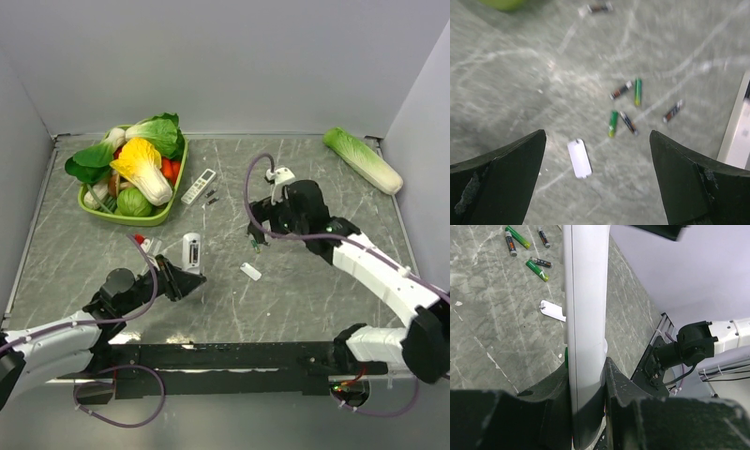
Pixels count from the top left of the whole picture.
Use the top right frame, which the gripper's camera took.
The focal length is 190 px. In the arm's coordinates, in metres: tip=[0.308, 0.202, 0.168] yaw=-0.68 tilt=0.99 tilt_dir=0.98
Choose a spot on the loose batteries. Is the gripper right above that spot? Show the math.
Loose batteries: at (613, 123)
Where the gripper would land: (613, 132)
Offset right in the picture ≈ -0.001 m
Offset up in the picture ≈ 0.014 m
Picture right, in the arm's axes = (cos(yaw), sin(yaw)) = (cos(-0.68), sin(-0.68)) = (0.778, -0.629)
Picture up, in the arm's axes = (-sin(yaw), cos(yaw)) = (0.629, 0.778)
Move = offset right * picture right + offset up * picture up = -0.001 * (0.778, -0.629) + 0.014 * (0.629, 0.778) = (0.008, 0.012) m
New position = tip + move = (0.308, 0.202) + (0.008, 0.012) = (0.316, 0.214) m
Length of the move = sqrt(0.008^2 + 0.012^2) = 0.014 m
Lined up (within 0.02 m)? 0.014 < 0.02, so yes
